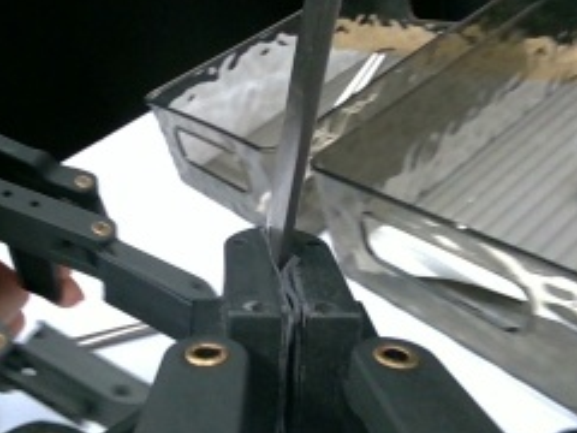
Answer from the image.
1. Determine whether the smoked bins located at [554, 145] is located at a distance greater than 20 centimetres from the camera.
Yes.
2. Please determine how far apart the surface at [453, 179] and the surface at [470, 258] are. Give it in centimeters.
15.2
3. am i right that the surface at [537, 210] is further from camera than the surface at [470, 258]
Yes.
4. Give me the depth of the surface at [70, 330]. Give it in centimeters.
32.0
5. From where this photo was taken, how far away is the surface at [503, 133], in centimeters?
38.2
